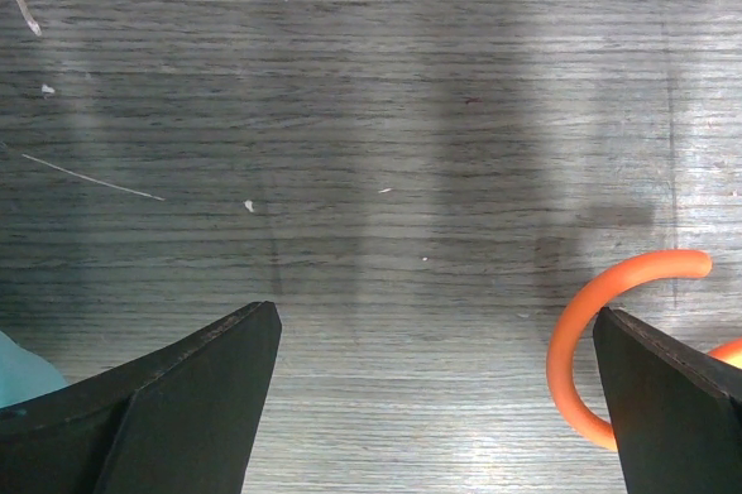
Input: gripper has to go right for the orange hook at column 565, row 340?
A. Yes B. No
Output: A
